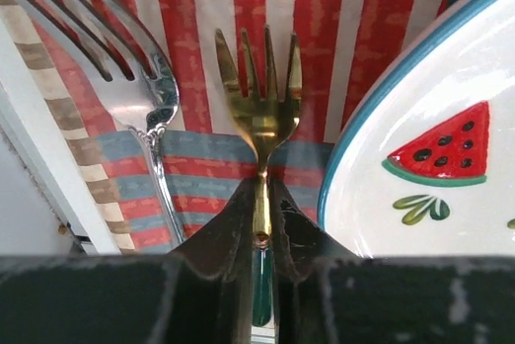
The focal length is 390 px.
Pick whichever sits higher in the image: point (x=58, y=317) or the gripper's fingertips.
the gripper's fingertips
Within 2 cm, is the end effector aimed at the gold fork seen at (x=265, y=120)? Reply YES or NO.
NO
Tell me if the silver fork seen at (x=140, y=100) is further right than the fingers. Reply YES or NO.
NO
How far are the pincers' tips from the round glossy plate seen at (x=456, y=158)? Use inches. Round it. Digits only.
3
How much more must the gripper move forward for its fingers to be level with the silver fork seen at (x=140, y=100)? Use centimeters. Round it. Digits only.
1
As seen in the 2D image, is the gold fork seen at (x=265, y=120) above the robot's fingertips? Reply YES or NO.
YES
